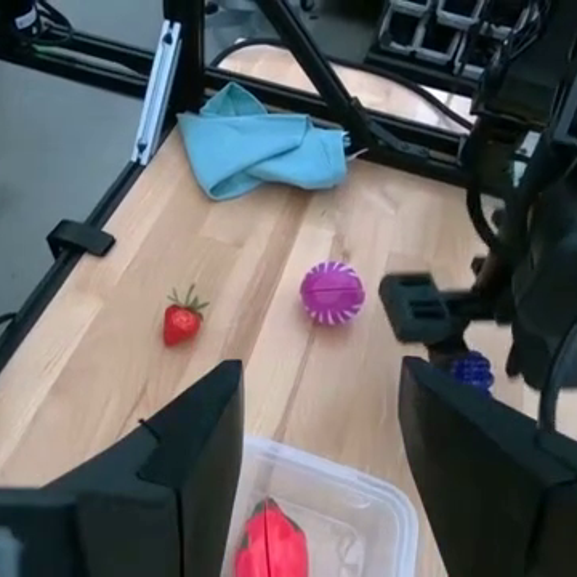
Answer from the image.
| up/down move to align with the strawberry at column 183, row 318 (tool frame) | down 11.7 cm |
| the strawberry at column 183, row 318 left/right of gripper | left |
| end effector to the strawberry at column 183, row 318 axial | 30.0 cm |
